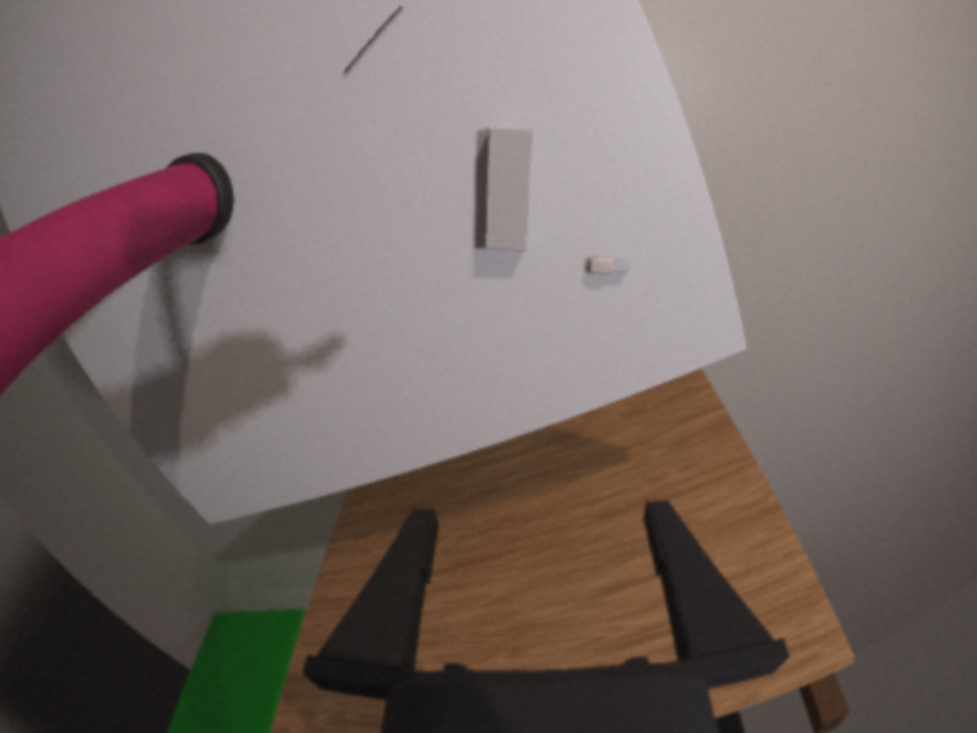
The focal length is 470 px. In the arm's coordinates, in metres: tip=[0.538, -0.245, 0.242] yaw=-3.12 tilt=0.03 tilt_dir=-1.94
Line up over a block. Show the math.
Block: pixel (509, 188)
Where the gripper would land: (527, 236)
Offset right in the image ≈ -0.013 m
Offset up in the image ≈ 0.045 m
Image right, in the arm's axes = (cos(yaw), sin(yaw)) = (cos(-3.12), sin(-3.12)) = (-1.000, -0.022)
Image up, in the arm's axes = (-sin(yaw), cos(yaw)) = (0.022, -1.000)
Move = offset right * image right + offset up * image up = -0.013 * (-1.000, -0.022) + 0.045 * (0.022, -1.000) = (0.014, -0.045) m
Goal = tip + move = (0.538, -0.245) + (0.014, -0.045) = (0.552, -0.290) m
Length of the move = sqrt(0.014^2 + (-0.045)^2) = 0.047 m
Lined up to begin with (within 0.02 m)? 0.047 >= 0.02, so no
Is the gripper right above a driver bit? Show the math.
Driver bit: pixel (372, 38)
Where the gripper would land: (527, 236)
Offset right in the image ≈ -0.120 m
Offset up in the image ≈ 0.183 m
Image right, in the arm's axes = (cos(yaw), sin(yaw)) = (cos(-3.12), sin(-3.12)) = (-1.000, -0.022)
Image up, in the arm's axes = (-sin(yaw), cos(yaw)) = (0.022, -1.000)
Move = offset right * image right + offset up * image up = -0.120 * (-1.000, -0.022) + 0.183 * (0.022, -1.000) = (0.124, -0.180) m
Goal = tip + move = (0.538, -0.245) + (0.124, -0.180) = (0.662, -0.425) m
Length of the move = sqrt(0.124^2 + (-0.180)^2) = 0.219 m
Lined up (within 0.02 m)? 0.219 >= 0.02, so no
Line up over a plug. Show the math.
Plug: pixel (610, 265)
Where the gripper would land: (527, 236)
Offset right in the image ≈ 0.071 m
Offset up in the image ≈ -0.026 m
Image right, in the arm's axes = (cos(yaw), sin(yaw)) = (cos(-3.12), sin(-3.12)) = (-1.000, -0.022)
Image up, in the arm's axes = (-sin(yaw), cos(yaw)) = (0.022, -1.000)
Move = offset right * image right + offset up * image up = 0.071 * (-1.000, -0.022) + (-0.026) * (0.022, -1.000) = (-0.072, 0.024) m
Goal = tip + move = (0.538, -0.245) + (-0.072, 0.024) = (0.466, -0.221) m
Length of the move = sqrt((-0.072)^2 + 0.024^2) = 0.076 m
Lined up to begin with (within 0.02 m)? 0.076 >= 0.02, so no
